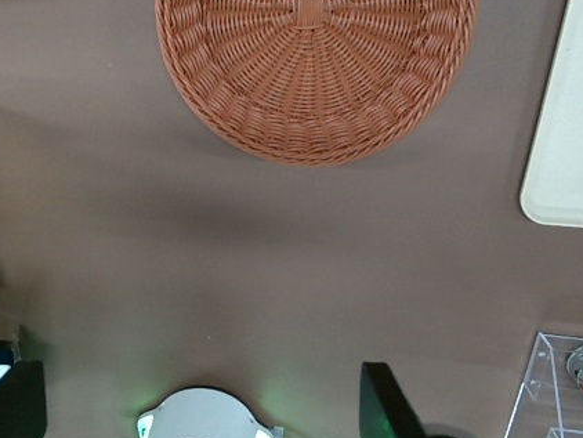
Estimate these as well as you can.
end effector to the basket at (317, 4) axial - 397 mm
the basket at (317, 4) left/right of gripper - right
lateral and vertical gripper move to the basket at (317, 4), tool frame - 83 mm to the right, 179 mm up
